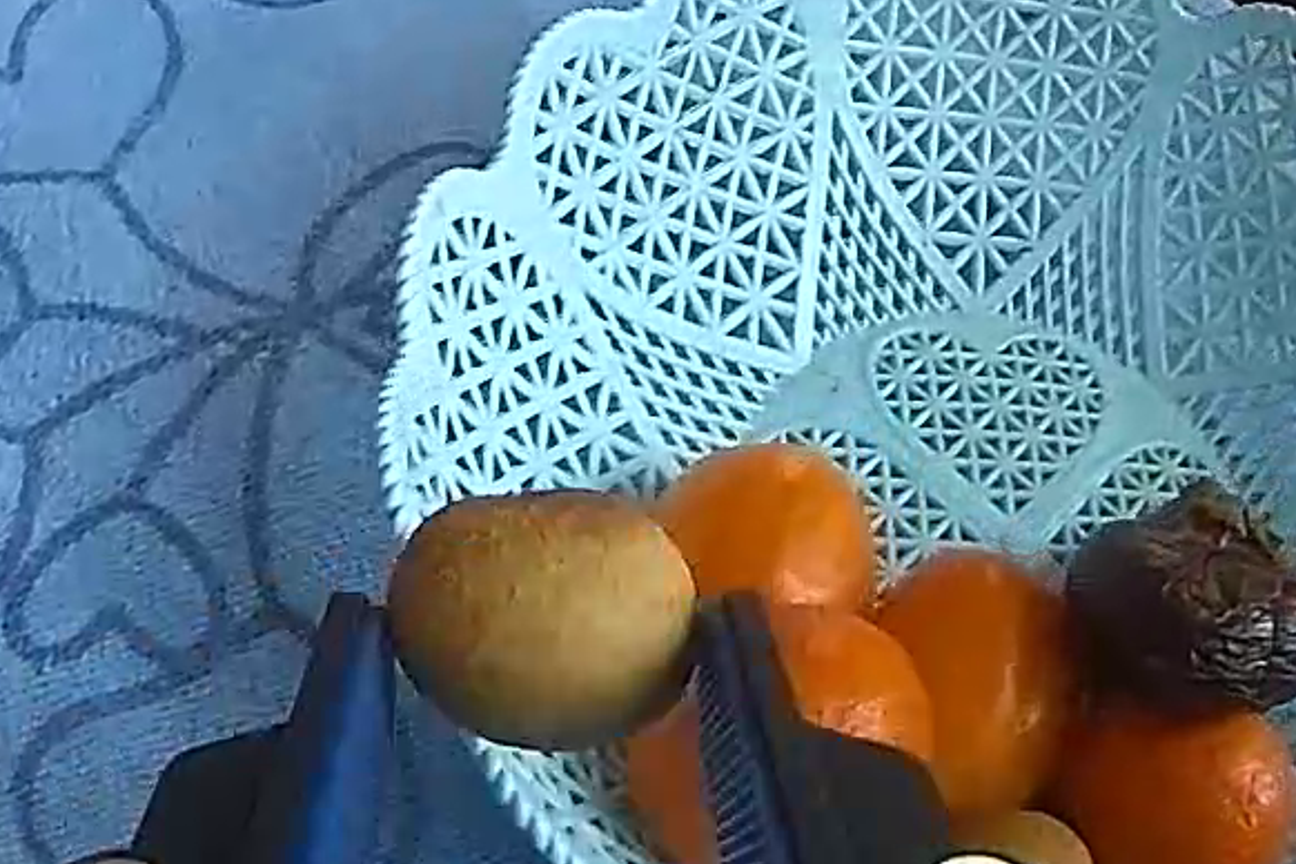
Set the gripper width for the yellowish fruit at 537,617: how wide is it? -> It's about 2.6 centimetres across.
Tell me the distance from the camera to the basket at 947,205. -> Roughly 26.5 centimetres.
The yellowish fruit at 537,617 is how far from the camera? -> The depth is 11.4 centimetres.
